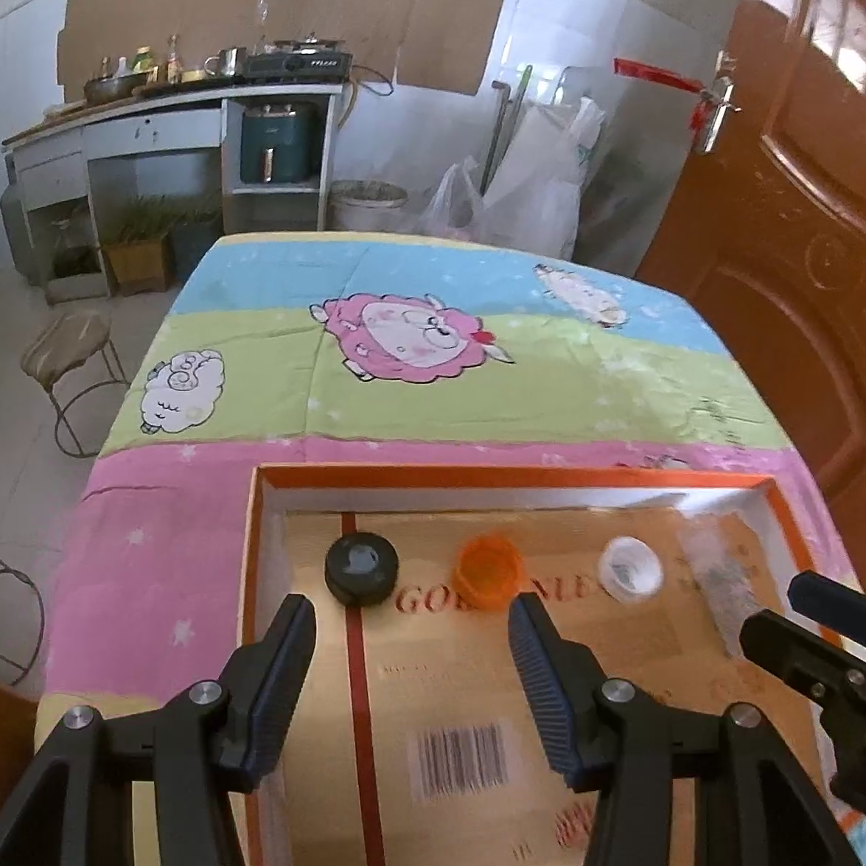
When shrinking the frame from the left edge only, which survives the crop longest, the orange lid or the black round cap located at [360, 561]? the orange lid
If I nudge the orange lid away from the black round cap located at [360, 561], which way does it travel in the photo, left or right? right
